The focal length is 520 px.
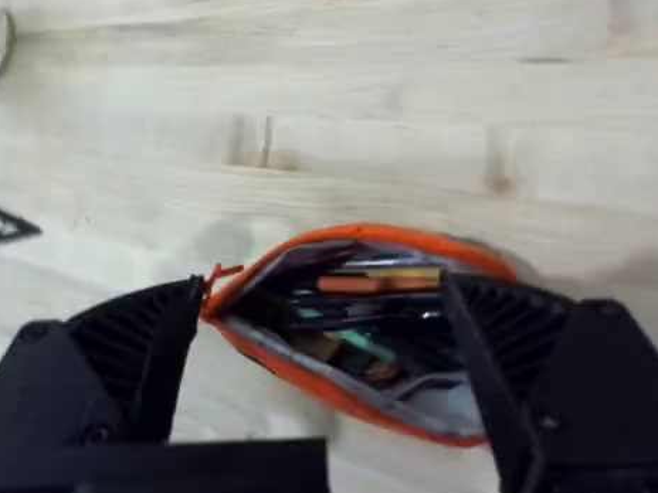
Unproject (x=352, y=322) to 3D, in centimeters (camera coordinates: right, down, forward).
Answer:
(1.6, 5.1, 35.3)

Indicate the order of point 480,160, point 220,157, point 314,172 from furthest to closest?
1. point 220,157
2. point 314,172
3. point 480,160

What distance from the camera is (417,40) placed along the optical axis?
391 mm

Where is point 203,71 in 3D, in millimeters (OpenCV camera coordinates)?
(-120, -167, 489)

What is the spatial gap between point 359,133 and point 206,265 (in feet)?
0.59

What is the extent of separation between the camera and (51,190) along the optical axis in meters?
0.57

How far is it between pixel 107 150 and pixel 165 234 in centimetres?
12.9

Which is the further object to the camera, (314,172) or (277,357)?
(314,172)

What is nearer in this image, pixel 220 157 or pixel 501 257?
pixel 501 257

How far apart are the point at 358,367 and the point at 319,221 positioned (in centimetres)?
12.1

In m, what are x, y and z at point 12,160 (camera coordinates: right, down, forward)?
(-0.383, -0.104, 0.616)

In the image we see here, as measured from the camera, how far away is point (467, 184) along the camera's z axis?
0.36 metres

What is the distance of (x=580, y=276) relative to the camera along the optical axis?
12.77 inches

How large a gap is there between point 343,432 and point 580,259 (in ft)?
0.67

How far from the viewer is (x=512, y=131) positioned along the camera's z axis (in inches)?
13.86

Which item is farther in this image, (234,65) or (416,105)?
(234,65)

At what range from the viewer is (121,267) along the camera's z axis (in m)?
0.51

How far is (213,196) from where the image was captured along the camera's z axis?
46.6 centimetres

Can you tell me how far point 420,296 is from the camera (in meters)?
0.34

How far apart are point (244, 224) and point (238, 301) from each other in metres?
0.11

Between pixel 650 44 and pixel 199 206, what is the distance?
0.36 metres

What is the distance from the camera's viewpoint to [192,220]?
47.5cm

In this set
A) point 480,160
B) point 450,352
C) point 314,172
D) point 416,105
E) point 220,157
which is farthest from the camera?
point 220,157
